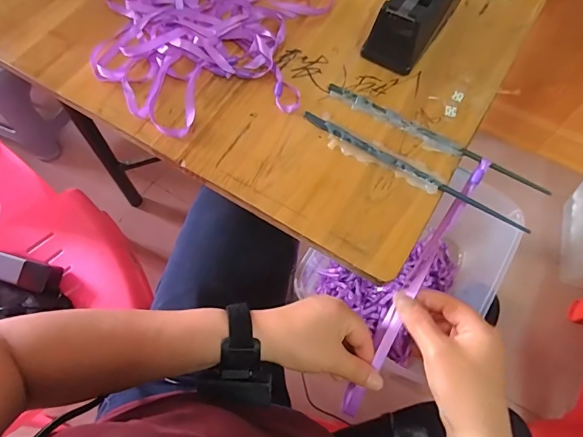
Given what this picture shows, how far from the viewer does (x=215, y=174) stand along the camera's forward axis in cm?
41.5

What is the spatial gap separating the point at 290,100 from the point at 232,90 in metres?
0.067

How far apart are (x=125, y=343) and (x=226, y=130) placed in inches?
9.13

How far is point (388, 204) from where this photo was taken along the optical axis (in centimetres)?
41.0

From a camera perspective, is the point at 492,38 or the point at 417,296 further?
the point at 492,38

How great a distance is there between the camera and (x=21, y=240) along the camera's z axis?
847mm

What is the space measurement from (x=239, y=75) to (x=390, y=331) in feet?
1.031

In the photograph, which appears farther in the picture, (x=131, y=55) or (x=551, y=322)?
(x=551, y=322)

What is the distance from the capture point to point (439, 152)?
43.4cm

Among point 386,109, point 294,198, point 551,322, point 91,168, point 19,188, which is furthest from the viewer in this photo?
point 91,168

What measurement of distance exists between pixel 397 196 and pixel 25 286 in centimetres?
72.5

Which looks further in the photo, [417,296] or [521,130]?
[521,130]

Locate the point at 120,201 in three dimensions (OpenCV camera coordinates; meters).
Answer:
(-0.529, -0.054, 1.250)

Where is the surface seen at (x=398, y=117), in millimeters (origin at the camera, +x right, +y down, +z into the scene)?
(110, -106, 445)

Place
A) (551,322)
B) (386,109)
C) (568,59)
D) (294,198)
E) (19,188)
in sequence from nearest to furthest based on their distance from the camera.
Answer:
(294,198) → (386,109) → (19,188) → (568,59) → (551,322)

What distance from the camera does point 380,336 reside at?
16.41 inches

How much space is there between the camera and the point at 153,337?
0.349m

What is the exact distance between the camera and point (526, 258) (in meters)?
1.256

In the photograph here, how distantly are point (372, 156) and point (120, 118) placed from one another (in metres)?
0.272

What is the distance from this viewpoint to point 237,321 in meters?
0.374

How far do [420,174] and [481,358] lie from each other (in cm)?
17.1

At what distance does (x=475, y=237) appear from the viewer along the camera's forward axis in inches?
44.11

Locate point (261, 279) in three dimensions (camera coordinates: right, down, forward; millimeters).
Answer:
(-41, 81, 556)
